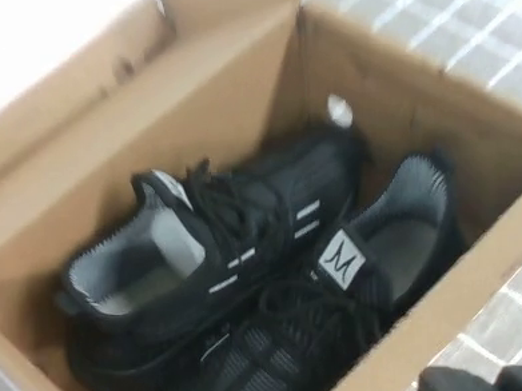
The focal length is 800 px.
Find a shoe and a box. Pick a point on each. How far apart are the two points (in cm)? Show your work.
Shoe: at (154, 290), depth ≈ 52.4 cm
Box: at (219, 63), depth ≈ 56.2 cm
Offset in the image plane ≈ 16.3 cm
Depth offset = 56.2 - 52.4 = 3.8 cm
Distance = sqrt(offset in the image plane^2 + depth offset^2) = sqrt(16.3^2 + 3.8^2) = 16.7 cm
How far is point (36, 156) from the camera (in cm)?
59.1
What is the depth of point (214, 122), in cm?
58.4
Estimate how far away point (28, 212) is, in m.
0.520
